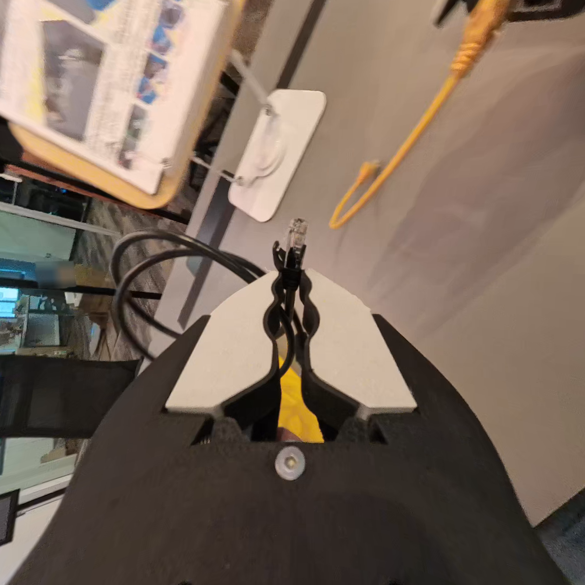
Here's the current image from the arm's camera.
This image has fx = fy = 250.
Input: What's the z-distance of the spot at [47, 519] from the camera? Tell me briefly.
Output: Close to 343.8 cm.
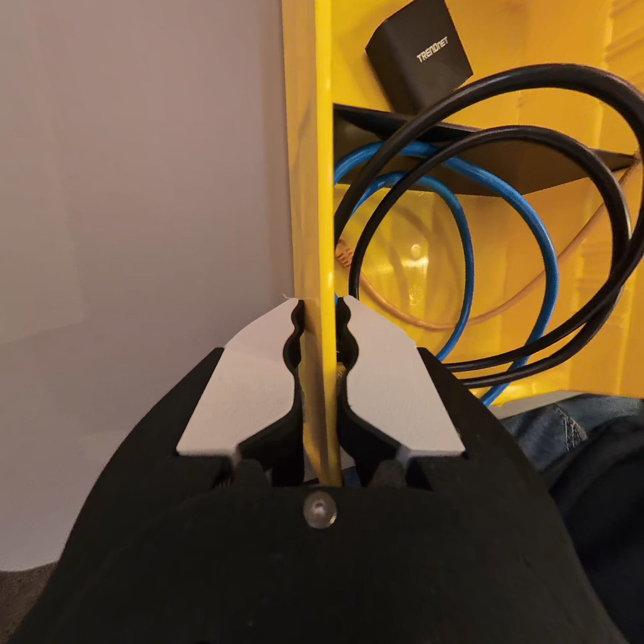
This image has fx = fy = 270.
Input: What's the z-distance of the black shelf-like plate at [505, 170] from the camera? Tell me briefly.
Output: Close to 16.2 cm.
